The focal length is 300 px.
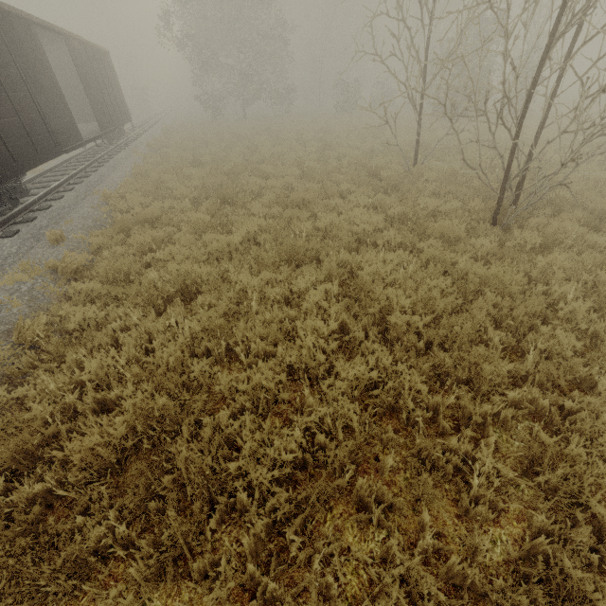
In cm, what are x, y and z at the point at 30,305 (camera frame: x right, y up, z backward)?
(-471, -4, -524)

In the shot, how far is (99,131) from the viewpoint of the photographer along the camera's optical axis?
14.4m

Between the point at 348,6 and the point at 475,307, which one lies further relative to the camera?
the point at 348,6

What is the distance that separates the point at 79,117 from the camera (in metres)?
19.3

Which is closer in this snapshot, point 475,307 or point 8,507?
point 8,507

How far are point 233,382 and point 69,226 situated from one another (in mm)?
7547

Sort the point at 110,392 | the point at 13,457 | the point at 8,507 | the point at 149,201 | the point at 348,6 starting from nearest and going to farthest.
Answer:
the point at 8,507 < the point at 13,457 < the point at 110,392 < the point at 149,201 < the point at 348,6

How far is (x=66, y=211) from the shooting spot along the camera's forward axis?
9.02 m

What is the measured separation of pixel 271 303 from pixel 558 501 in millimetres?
4222

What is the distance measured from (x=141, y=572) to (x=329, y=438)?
1.95m

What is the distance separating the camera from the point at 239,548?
105 inches

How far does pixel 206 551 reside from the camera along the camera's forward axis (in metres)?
2.66

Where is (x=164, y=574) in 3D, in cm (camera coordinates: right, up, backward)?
(-117, -228, -255)

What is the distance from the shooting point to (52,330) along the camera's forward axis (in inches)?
188

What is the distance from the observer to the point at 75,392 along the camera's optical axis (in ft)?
12.4

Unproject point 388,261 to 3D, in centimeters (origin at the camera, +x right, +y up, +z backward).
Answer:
(166, 80, -589)

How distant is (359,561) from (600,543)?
2.02 m

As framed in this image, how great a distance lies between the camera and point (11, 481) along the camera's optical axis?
3246 mm

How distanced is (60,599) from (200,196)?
10276mm

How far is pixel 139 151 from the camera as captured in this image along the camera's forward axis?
17562 mm

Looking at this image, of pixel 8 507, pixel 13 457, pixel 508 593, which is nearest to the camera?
pixel 508 593

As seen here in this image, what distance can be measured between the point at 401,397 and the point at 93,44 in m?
21.8

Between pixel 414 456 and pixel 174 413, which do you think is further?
pixel 174 413
